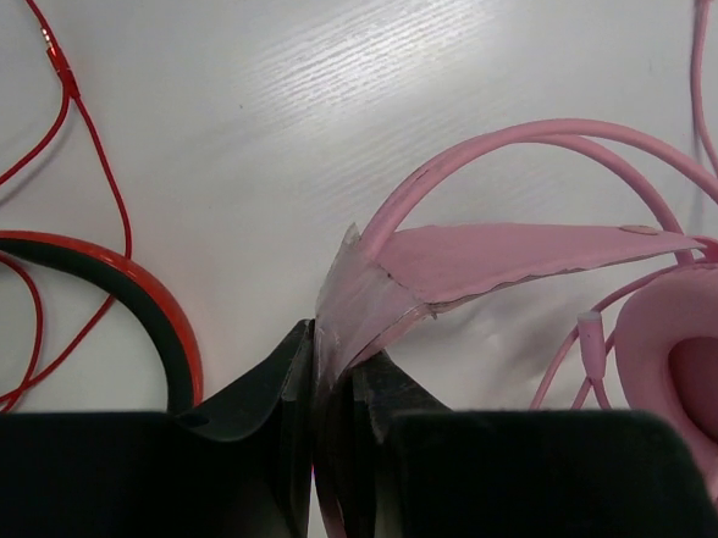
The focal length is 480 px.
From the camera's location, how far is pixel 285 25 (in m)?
0.26

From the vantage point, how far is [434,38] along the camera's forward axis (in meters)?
0.27

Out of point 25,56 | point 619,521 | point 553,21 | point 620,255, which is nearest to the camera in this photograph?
point 619,521

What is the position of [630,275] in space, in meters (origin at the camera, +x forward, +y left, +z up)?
(0.293, -0.167, -0.004)

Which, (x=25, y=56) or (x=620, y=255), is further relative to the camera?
(x=25, y=56)

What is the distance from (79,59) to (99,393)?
0.18 meters

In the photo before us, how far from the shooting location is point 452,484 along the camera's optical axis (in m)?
0.03

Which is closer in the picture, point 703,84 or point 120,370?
point 120,370

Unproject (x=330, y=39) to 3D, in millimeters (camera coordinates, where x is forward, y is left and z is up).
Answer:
(260, 16, 124)

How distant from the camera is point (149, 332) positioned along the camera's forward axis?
0.23 meters

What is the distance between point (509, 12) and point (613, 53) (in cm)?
6.6

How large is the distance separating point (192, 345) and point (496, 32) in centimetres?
23.9

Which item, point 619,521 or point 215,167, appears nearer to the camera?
point 619,521

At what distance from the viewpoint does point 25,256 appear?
0.717 feet

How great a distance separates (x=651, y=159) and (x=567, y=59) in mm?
79

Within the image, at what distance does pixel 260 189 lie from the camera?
10.38 inches

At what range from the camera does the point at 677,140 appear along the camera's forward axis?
28.7 centimetres

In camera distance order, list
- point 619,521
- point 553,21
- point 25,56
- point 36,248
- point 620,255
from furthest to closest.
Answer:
point 553,21 → point 25,56 → point 36,248 → point 620,255 → point 619,521

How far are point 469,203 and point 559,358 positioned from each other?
0.11 m

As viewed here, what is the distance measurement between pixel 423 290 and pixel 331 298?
2.4cm

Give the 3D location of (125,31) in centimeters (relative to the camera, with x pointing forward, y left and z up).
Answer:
(24.8, 12.2, 12.4)

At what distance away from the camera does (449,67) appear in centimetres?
26.8

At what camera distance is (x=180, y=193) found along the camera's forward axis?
0.26 meters
